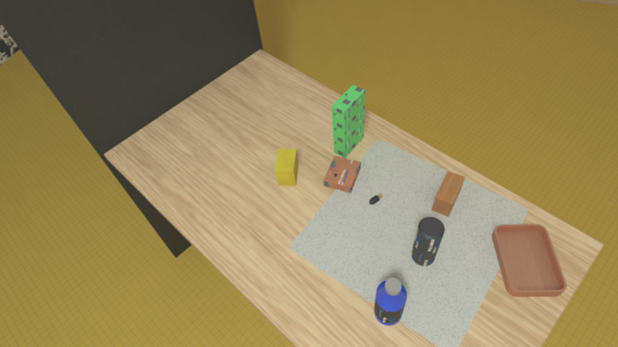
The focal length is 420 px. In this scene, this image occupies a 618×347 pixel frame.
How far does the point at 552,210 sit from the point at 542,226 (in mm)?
943

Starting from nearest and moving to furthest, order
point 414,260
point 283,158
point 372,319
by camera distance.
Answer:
point 372,319 → point 414,260 → point 283,158

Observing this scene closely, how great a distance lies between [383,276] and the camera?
94.6 centimetres

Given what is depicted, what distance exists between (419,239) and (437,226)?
0.155ft

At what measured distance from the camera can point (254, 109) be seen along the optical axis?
4.275 feet

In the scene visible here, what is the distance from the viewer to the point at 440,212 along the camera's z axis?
102.6 cm

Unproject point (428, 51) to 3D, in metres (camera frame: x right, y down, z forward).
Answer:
(0.693, -0.705, 2.450)

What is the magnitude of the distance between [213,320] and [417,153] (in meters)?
1.002

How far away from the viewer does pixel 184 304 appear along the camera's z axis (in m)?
1.645

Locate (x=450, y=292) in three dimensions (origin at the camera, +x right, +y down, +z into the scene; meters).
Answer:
(0.305, 0.258, 0.911)

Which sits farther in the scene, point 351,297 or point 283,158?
point 283,158

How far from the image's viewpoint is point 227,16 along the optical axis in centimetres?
130.7

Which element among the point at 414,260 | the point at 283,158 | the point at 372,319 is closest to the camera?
the point at 372,319

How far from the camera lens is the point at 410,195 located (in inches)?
42.12

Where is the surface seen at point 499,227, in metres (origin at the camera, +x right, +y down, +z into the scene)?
(0.438, 0.124, 0.971)

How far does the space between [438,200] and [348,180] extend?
0.224 m

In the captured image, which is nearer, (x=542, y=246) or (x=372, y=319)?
(x=372, y=319)

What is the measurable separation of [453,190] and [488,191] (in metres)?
0.121

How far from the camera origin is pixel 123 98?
46.83 inches

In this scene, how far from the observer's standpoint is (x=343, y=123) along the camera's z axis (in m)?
1.050

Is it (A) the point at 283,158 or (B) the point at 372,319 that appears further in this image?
(A) the point at 283,158

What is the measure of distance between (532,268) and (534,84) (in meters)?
1.619

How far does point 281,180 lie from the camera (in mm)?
1099
